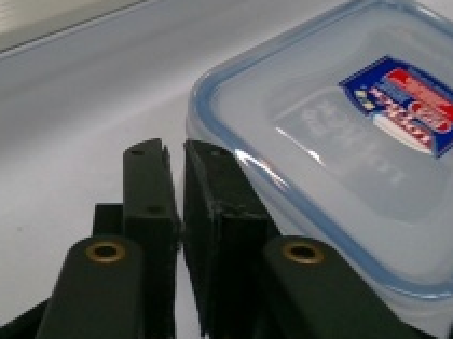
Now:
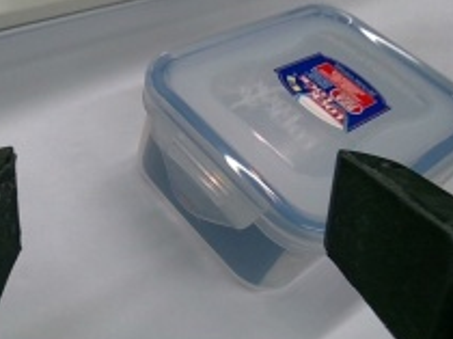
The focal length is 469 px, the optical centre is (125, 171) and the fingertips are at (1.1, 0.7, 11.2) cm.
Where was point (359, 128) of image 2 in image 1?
[450, 151]
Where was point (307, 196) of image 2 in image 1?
[399, 247]
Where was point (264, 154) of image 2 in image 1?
[341, 196]
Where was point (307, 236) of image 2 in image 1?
[399, 302]
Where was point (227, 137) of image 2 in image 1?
[294, 177]
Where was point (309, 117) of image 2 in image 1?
[389, 143]
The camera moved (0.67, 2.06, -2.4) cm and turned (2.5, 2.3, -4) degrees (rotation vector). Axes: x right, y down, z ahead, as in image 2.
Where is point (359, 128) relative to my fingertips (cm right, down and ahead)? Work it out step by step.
Match in image 1: (450, 151)
Lens distortion: small
Corrected for the turn = (450, 151) rotated by (-2.5, -2.3, 4) degrees = (423, 193)
Disparity in y = 193 − 128 = 65 px
Pixels from centre = 193 − 171 = 22 px
Depth = (focal length × move down − pixels from centre × move ahead) ÷ disparity = (469 × 2.06 − 22 × (-2.4)) ÷ 65 = (966.14 − (-52.8)) ÷ 65 = 1018.94 ÷ 65 = 15.7 cm
Right of the camera = (x − centre x) × depth ÷ focal length = (359 − 125) × 15.7 ÷ 469 = 7.8 cm
Down from the camera = (y − centre y) × depth ÷ focal length = (128 − 171) × 15.7 ÷ 469 = -1.4 cm
From the fingertips = (right, down, depth) − fingertips = (7.8, -1.4, 15.7) − (1.1, 0.7, 11.2) = (6.7, -2.1, 4.5) cm
Between the fingers? no
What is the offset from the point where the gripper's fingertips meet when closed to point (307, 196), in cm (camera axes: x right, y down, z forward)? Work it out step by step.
Match in image 1: (399, 247)
Lens distortion: small
Corrected for the turn = (399, 247) rotated by (-2.5, -2.3, 4) degrees = (370, 284)
Disparity in y = 284 − 196 = 88 px
Pixels from centre = 284 − 171 = 113 px
Depth = (focal length × move down − pixels from centre × move ahead) ÷ disparity = (469 × 2.06 − 113 × (-2.4)) ÷ 88 = (966.14 − (-271.2)) ÷ 88 = 1237.34 ÷ 88 = 14.1 cm
Right of the camera = (x − centre x) × depth ÷ focal length = (307 − 125) × 14.1 ÷ 469 = 5.5 cm
Down from the camera = (y − centre y) × depth ÷ focal length = (196 − 171) × 14.1 ÷ 469 = 0.8 cm
From the fingertips = (right, down, depth) − fingertips = (5.5, 0.8, 14.1) − (1.1, 0.7, 11.2) = (4.4, 0.1, 2.9) cm
Between the fingers? no
